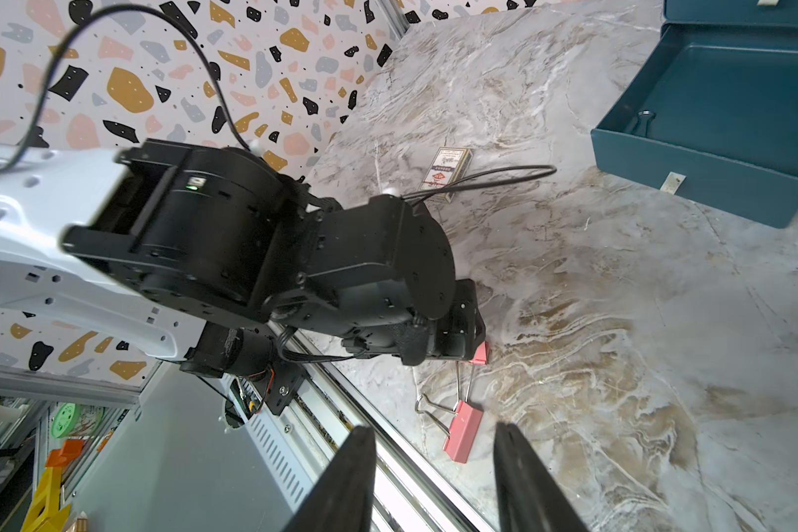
Move the end effector until it points at the drawer @ column 687, row 163 — how far in each direction, sideways and vertical, in cm?
Move 23.7 cm to the right and 1.7 cm up to align with the drawer @ column 687, row 163.
Would the gripper still be short of the drawer @ column 687, row 163 after advancing 40 cm in the direction it points? (Y/N)
N
